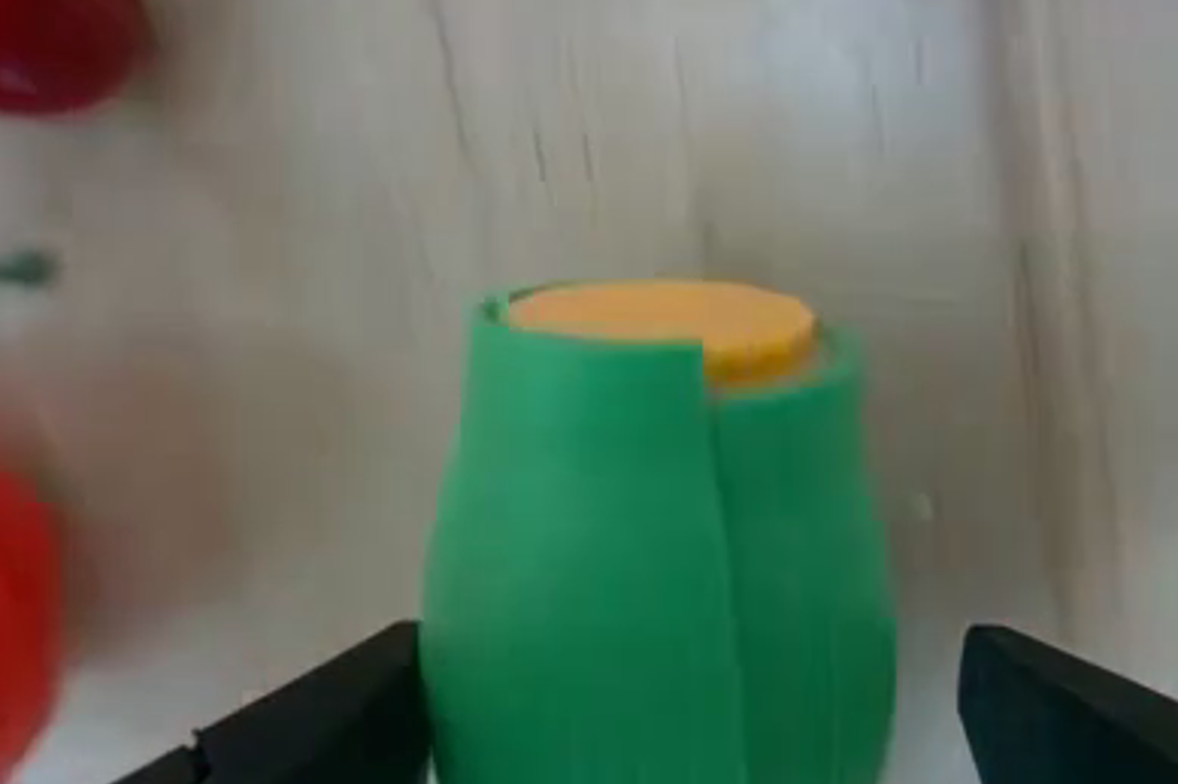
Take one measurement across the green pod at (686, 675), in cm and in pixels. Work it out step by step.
Physical size ≈ 4.5 cm
Edges: (421, 646), (891, 699)
Size in pixels = √((891 − 421)² + (699 − 646)²) = 473 px
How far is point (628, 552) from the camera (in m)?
0.08
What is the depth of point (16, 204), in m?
0.11
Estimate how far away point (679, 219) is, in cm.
11.2
